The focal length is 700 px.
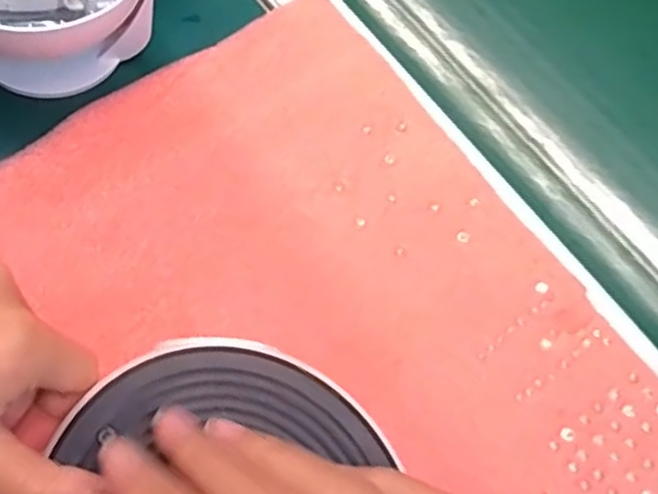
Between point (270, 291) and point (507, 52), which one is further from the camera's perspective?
point (507, 52)

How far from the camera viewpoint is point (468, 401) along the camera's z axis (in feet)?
1.149

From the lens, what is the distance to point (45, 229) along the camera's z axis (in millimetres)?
322

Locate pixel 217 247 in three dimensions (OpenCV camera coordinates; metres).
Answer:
(-0.055, 0.000, 0.343)

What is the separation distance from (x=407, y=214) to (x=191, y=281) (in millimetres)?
117

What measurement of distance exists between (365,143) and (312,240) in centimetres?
6.5

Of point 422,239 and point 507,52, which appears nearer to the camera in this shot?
point 422,239

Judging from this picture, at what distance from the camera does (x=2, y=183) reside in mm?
323

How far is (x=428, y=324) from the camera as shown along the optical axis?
1.177 ft

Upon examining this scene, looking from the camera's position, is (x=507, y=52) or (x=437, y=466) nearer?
(x=437, y=466)

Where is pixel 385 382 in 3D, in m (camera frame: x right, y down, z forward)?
(0.022, 0.059, 0.340)

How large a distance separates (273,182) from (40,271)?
12.7cm

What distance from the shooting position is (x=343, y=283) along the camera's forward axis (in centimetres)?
35.4

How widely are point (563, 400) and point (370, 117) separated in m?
0.162

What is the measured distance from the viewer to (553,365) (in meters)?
0.367

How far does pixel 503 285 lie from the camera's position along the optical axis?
37.4cm

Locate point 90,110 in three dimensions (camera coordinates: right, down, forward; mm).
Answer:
(-127, -73, 351)

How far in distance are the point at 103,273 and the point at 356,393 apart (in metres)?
0.128

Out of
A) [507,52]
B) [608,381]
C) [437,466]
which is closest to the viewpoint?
[437,466]

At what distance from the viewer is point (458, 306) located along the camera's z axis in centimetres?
36.6

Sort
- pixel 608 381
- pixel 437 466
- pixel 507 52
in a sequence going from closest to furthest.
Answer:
1. pixel 437 466
2. pixel 608 381
3. pixel 507 52

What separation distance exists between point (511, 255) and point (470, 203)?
0.032m

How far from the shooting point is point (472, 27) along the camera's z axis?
1.482ft
